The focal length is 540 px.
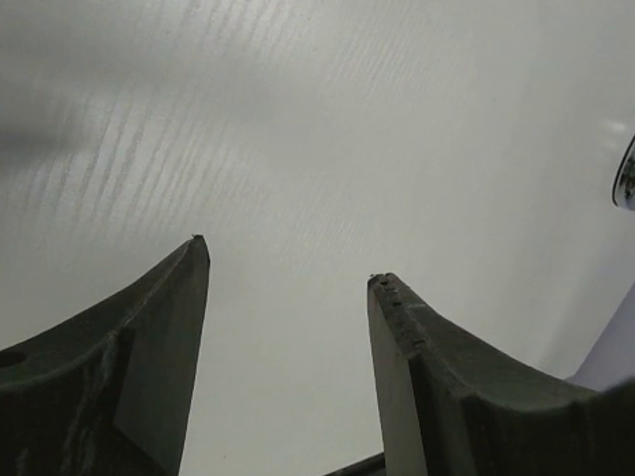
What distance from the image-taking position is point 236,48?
0.579 feet

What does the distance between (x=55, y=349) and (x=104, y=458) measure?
0.018m

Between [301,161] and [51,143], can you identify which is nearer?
[51,143]

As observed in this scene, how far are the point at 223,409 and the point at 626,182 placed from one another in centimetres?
45.1

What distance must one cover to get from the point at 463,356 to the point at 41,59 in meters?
0.129

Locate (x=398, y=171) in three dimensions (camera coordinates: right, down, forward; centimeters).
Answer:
(4.1, -3.4, 27.3)

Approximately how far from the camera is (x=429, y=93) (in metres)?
0.258

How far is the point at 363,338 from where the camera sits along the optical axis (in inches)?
13.30

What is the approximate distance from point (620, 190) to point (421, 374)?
53.5cm

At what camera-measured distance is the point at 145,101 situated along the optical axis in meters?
0.165

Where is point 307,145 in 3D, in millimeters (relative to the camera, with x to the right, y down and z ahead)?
(-4, -39, 221)

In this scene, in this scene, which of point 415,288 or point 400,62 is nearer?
point 400,62

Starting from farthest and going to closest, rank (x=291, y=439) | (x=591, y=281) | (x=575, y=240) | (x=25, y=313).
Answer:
(x=591, y=281) > (x=575, y=240) > (x=291, y=439) > (x=25, y=313)

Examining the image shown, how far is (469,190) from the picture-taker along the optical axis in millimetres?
333

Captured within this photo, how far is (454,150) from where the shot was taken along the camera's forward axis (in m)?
0.298

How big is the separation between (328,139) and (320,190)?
24mm

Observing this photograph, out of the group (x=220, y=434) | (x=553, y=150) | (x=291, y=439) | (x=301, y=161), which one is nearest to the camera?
(x=301, y=161)

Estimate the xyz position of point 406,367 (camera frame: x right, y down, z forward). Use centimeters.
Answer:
(1.5, 2.2, 9.1)

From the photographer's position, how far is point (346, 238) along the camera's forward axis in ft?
0.891

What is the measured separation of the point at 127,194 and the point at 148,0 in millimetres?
62

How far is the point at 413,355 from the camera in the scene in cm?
9.0

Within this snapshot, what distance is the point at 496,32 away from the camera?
0.883 feet

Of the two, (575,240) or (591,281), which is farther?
(591,281)
